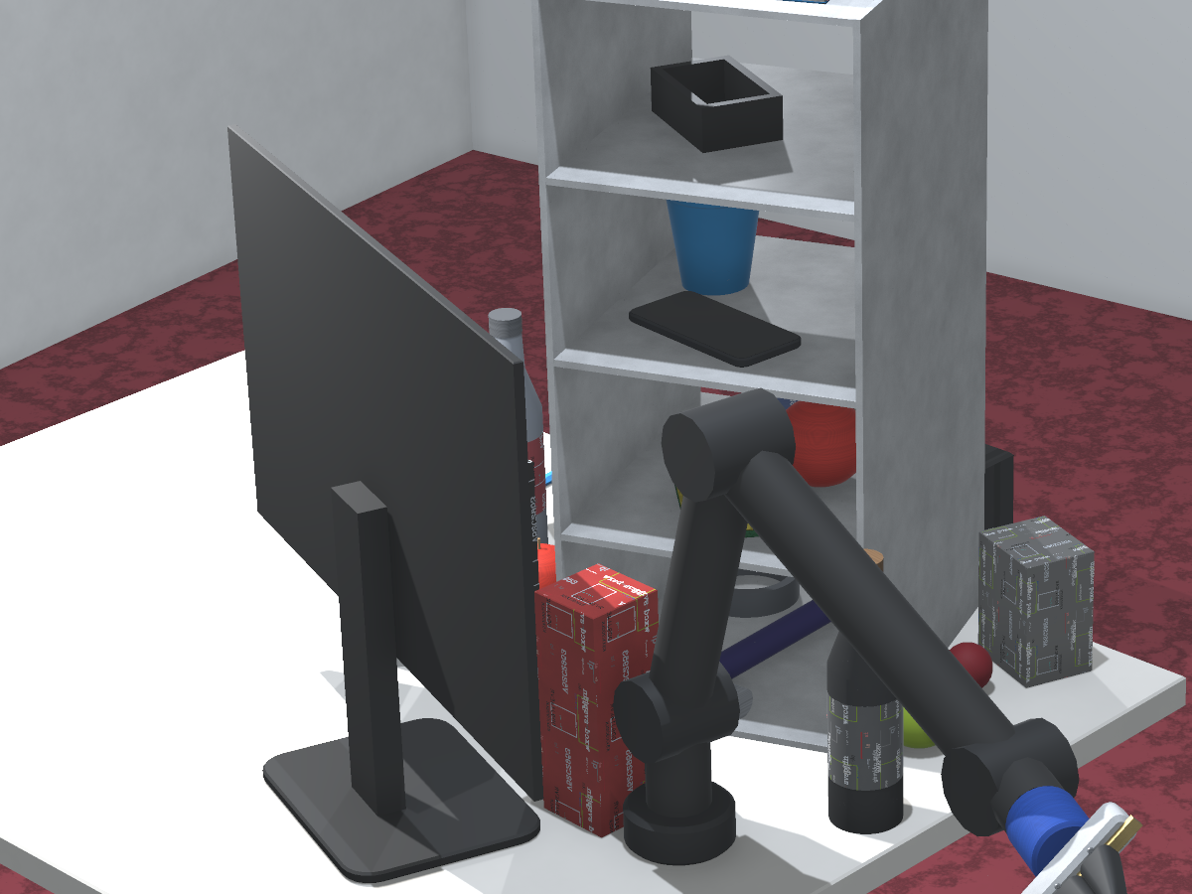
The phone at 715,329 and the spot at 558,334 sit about 0.13 m from each other.
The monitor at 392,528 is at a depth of 3.01 m.
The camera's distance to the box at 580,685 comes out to 3.04 m.
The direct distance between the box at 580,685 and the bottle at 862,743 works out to 0.23 m.
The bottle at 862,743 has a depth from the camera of 3.04 m.
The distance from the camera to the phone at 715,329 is 3.18 m.
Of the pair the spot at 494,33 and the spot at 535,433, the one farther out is the spot at 494,33.
